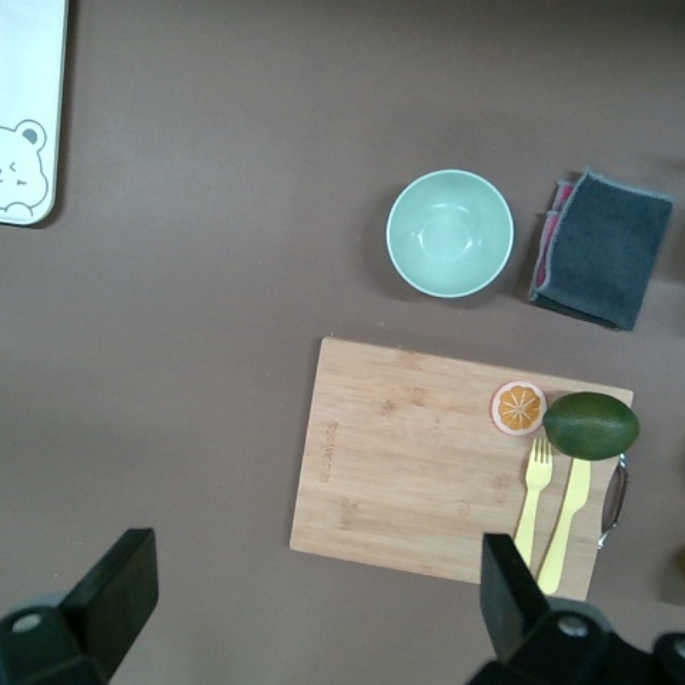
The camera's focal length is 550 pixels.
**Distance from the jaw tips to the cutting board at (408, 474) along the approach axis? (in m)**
0.411 m.

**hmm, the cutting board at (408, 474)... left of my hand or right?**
Right.

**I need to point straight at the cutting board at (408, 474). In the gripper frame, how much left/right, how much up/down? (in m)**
Right: 0.066 m / down: 0.127 m.

